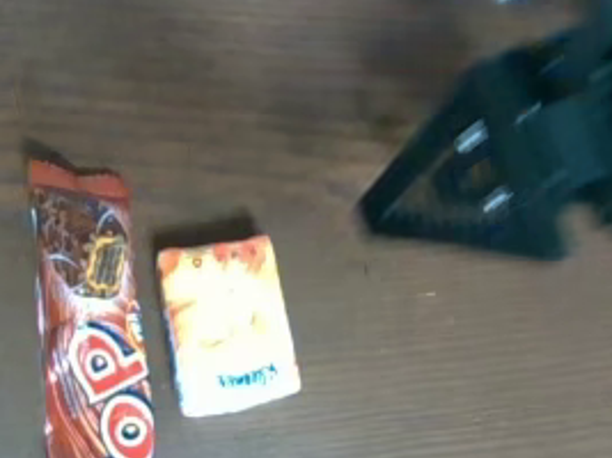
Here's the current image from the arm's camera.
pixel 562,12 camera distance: 47 centimeters.
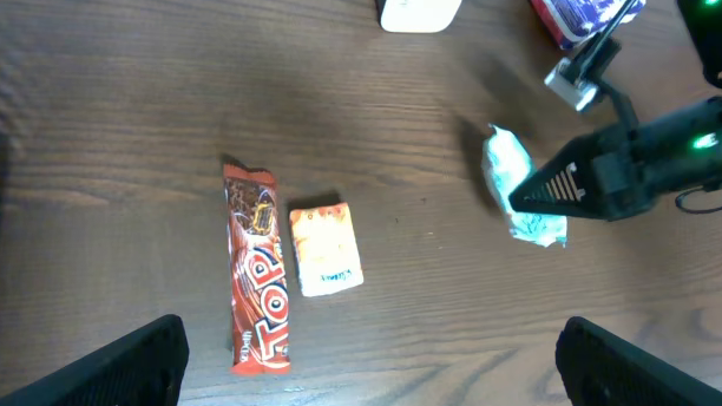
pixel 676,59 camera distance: 57 centimeters.
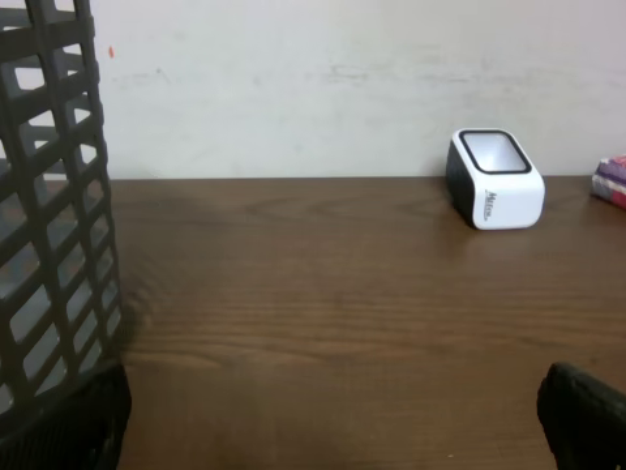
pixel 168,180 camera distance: 62 centimeters.
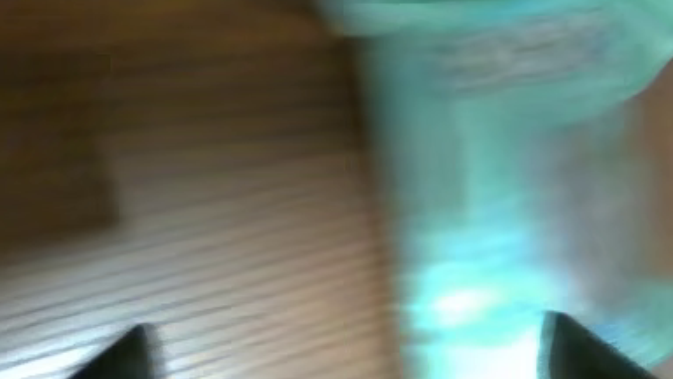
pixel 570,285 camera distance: 19 centimeters.
